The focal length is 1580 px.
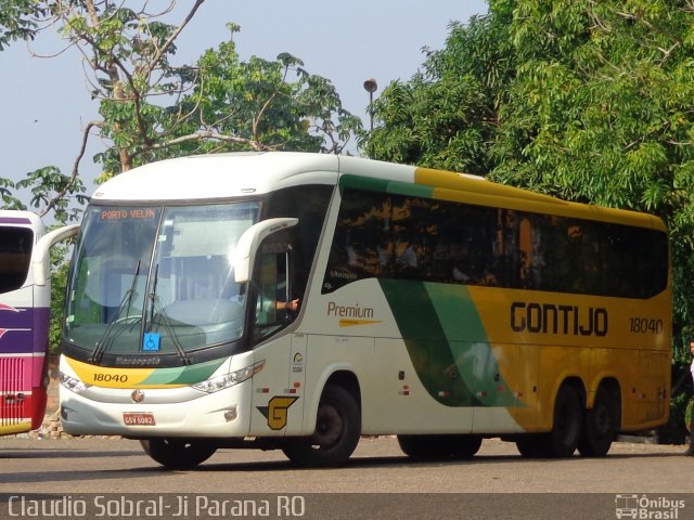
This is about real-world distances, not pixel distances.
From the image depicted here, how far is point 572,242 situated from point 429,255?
3713mm

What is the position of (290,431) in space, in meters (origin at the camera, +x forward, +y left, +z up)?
(16.38, 0.59, -1.79)

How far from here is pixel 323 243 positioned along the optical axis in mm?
16859

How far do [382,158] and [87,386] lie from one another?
16.9 metres

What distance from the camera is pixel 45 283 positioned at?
60.7 ft

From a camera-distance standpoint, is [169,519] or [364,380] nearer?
[169,519]

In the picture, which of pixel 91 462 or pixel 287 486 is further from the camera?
pixel 91 462

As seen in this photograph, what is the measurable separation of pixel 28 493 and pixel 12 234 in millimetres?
6871

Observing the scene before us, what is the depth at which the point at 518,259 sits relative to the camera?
66.8 feet

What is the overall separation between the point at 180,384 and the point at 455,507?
470 cm

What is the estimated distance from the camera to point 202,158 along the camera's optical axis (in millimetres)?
17484

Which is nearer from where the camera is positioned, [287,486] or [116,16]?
[287,486]

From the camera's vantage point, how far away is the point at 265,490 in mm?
13242

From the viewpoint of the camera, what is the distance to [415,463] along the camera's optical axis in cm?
1941

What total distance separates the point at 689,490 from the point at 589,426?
7.84 meters

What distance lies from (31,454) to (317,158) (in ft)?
24.5

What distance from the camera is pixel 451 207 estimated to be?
63.1 feet

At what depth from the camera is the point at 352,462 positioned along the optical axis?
18.8m

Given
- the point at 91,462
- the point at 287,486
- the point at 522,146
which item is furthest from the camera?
the point at 522,146

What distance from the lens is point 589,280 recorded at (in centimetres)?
2181

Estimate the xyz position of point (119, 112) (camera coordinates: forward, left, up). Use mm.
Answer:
(32250, 4650, 3030)

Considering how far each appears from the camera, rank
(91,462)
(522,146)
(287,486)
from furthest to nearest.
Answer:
1. (522,146)
2. (91,462)
3. (287,486)

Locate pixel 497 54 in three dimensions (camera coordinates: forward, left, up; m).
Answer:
(32.28, -3.08, 4.21)
